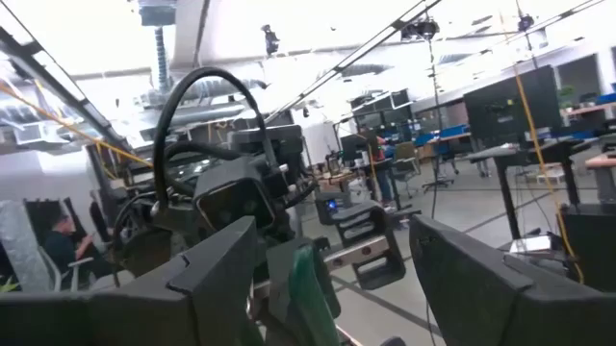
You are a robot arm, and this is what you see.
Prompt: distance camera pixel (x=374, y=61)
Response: 220.0 inches

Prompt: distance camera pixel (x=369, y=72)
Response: 222.1 inches

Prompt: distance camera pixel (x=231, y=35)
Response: 164.3 inches

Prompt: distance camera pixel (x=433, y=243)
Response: 3.5 inches

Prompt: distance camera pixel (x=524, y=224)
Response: 128.1 inches

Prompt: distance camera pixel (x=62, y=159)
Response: 183.2 inches

